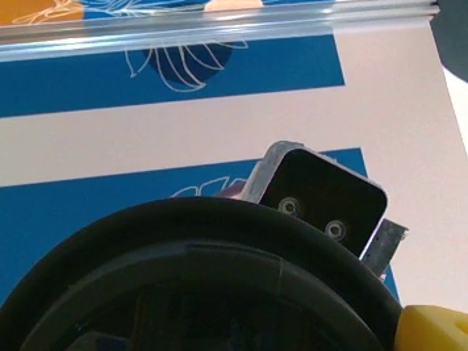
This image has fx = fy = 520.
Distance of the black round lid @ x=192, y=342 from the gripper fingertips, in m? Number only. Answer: 0.007
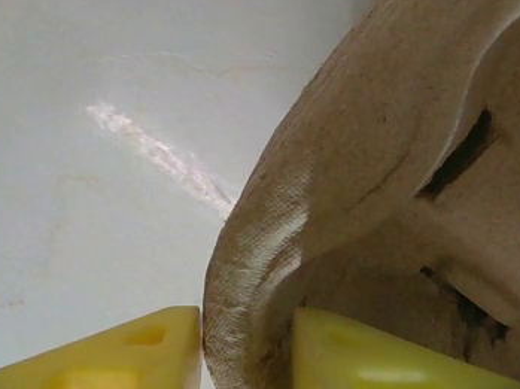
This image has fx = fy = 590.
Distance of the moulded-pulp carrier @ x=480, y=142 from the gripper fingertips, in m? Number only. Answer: 0.057
